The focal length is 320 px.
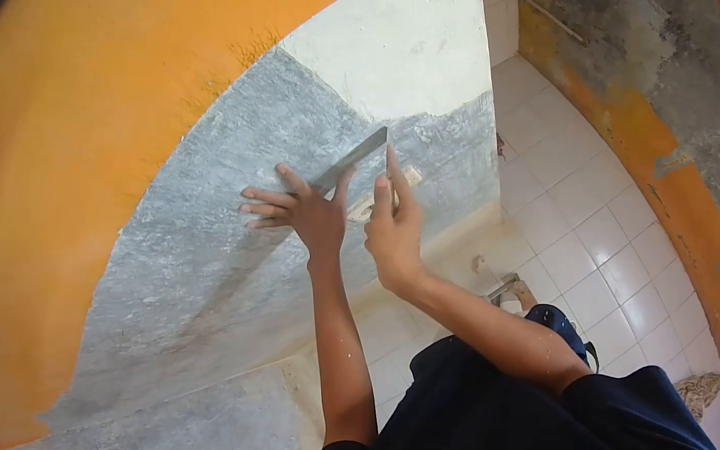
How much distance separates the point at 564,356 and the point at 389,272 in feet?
0.78

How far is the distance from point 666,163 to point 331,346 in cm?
176.1

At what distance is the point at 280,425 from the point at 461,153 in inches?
71.35

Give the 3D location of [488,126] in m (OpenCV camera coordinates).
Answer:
(0.235, -0.192, 0.546)

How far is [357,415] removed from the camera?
1.174 ft

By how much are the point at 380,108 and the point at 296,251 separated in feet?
1.18

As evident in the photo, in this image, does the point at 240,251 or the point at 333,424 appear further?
the point at 240,251

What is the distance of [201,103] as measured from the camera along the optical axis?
0.776ft

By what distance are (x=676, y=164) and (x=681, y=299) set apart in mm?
931

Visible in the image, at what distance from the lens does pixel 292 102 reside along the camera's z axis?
0.30m

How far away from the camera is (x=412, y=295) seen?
13.73 inches

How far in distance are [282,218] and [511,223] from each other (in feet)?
5.58

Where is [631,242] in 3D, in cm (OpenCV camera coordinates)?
(165.8, 5.7, 142.3)

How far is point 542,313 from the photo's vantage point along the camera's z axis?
48.1cm

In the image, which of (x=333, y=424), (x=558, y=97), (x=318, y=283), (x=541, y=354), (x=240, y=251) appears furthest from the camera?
(x=558, y=97)

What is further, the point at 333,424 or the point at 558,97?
the point at 558,97

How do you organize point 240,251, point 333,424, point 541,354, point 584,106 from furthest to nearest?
point 584,106 > point 240,251 > point 333,424 > point 541,354

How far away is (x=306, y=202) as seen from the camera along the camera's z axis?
0.46 m

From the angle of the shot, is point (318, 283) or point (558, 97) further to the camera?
point (558, 97)

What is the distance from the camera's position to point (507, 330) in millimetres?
312

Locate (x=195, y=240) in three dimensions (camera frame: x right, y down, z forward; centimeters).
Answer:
(-23.5, 1.5, 40.6)

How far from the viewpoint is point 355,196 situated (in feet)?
1.83

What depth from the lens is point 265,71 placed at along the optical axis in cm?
24.6
